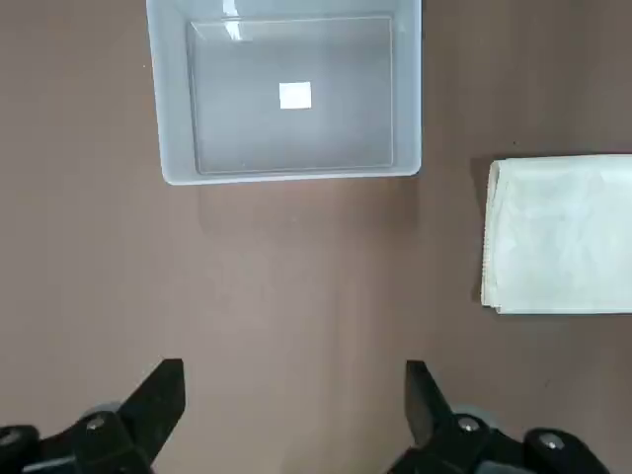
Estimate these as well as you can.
<question>Depth estimate for pixel (311, 456), please. Measure in cm. Answer in JSON.</question>
<answer>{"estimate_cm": 64.2}</answer>
<question>What is the distance between the camera and pixel (66, 163)? Measure in cm. Answer in JSON.</question>
<answer>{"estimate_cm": 57.2}</answer>
<question>How far is pixel (567, 91) located from pixel (318, 398)? Measure in cm. Answer in JSON.</question>
<answer>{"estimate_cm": 60.3}</answer>
<question>how far away is pixel (567, 91) from the camera in this shot
Measure in cm. Answer in JSON.</question>
<answer>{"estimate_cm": 55.4}</answer>
<question>depth from camera for pixel (432, 181)
Measure in cm. Answer in JSON.</question>
<answer>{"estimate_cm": 57.6}</answer>
<question>Can you tell how far pixel (318, 398) is from the camera? Measure in cm. Answer in JSON.</question>
<answer>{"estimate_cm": 62.6}</answer>
<question>Range to pixel (537, 288)? Measure in cm. Answer in JSON.</question>
<answer>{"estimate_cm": 58.6}</answer>
